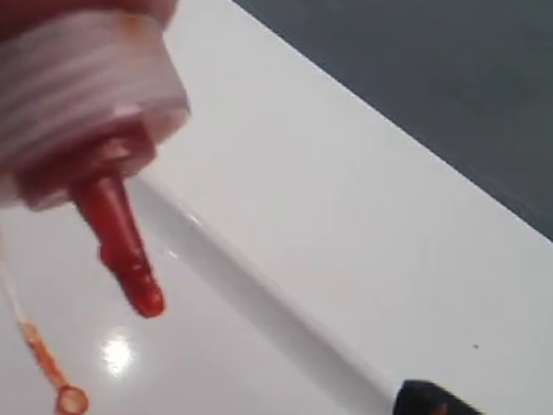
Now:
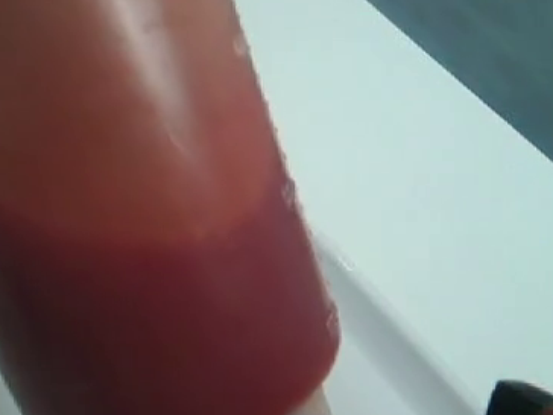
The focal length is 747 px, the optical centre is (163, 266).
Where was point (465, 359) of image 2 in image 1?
[239, 231]
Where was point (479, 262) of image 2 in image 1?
[248, 150]
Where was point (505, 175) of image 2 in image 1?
[268, 76]
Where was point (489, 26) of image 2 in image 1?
out of view
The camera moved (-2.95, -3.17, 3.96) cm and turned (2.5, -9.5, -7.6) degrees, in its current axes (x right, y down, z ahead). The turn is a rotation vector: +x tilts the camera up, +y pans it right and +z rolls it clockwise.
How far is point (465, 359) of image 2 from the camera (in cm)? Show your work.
Same point in image 1: (239, 231)
Lens distortion: small
Corrected for the turn = (239, 231) rotated by (-2.5, 9.5, 7.6) degrees = (369, 282)
Shift in x = 369 - 465 = -96 px
Pixels from centre = 369 - 163 = 206 px
Depth = (focal length * move right - pixels from centre * move ahead) / shift = (747 * (-2.95) - 206 * 3.96) / (-96) = (-2203.65 - 815.76) / (-96) = -3019.41 / (-96) = 31.5 cm
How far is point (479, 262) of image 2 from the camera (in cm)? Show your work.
Same point in image 1: (248, 150)
Lens distortion: small
Corrected for the turn = (248, 150) rotated by (-2.5, 9.5, 7.6) degrees = (389, 201)
Shift in x = 389 - 479 = -90 px
Pixels from centre = 389 - 163 = 226 px
Depth = (focal length * move right - pixels from centre * move ahead) / shift = (747 * (-2.95) - 226 * 3.96) / (-90) = (-2203.65 - 894.96) / (-90) = -3098.61 / (-90) = 34.4 cm
